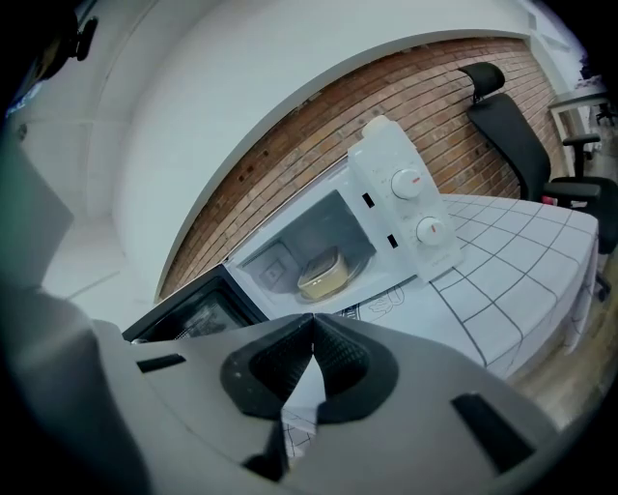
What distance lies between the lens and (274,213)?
25.5 centimetres

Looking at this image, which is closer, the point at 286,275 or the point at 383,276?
the point at 383,276

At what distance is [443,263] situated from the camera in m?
0.188

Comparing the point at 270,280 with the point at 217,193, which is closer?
the point at 270,280

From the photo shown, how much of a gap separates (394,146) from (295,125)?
0.647 meters

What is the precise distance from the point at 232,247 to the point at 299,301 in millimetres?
721

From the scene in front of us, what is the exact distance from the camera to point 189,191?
2.154ft

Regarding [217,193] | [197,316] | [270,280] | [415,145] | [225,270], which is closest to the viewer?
[197,316]

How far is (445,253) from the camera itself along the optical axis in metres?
0.183

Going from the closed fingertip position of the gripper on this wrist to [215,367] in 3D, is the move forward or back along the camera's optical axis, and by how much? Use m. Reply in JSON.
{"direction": "back", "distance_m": 0.067}

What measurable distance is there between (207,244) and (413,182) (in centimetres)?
118.4

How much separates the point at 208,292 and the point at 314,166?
63.8cm

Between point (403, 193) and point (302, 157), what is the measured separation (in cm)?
60.7

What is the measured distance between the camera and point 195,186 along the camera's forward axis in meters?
0.638

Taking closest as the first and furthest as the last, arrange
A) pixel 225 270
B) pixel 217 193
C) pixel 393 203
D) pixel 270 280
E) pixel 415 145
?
pixel 393 203 < pixel 225 270 < pixel 270 280 < pixel 415 145 < pixel 217 193

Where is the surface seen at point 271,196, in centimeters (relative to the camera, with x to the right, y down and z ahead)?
(-20.9, -24.6, 72.2)

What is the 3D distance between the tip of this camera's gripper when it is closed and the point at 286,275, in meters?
0.421

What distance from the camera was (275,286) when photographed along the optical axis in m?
0.440

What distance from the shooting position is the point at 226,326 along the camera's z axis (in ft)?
0.856

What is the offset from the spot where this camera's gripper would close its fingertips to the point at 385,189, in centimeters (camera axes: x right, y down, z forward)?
(10.6, -12.6, 7.1)

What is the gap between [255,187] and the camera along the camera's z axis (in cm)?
72.5

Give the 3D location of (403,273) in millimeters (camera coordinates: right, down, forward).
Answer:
(166, 53, 239)

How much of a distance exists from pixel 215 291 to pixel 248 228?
59.5cm

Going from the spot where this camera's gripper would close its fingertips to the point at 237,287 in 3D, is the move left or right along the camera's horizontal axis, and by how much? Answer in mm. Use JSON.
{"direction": "left", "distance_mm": 167}

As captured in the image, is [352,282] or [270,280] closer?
[352,282]

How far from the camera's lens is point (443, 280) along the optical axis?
195 millimetres

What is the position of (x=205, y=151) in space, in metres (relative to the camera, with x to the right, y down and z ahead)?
(-0.540, -0.469, 0.566)
